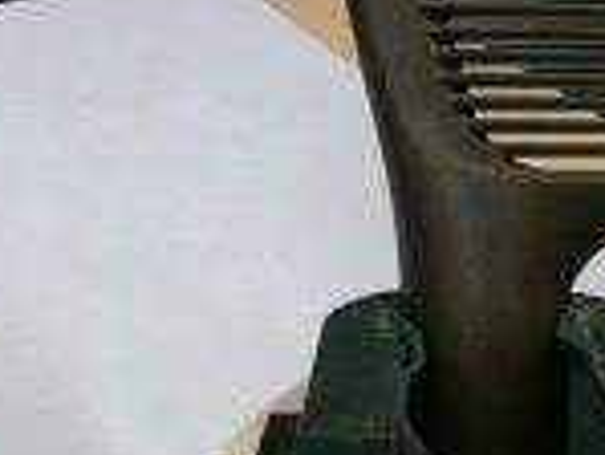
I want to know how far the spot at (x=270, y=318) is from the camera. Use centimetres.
27.4 cm.
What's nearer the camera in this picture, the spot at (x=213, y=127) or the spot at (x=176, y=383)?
The spot at (x=176, y=383).
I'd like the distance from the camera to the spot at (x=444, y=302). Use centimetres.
9.5 cm.
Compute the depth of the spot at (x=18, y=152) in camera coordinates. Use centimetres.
34.6 cm.
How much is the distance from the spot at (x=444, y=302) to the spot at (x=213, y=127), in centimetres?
27.6 cm.
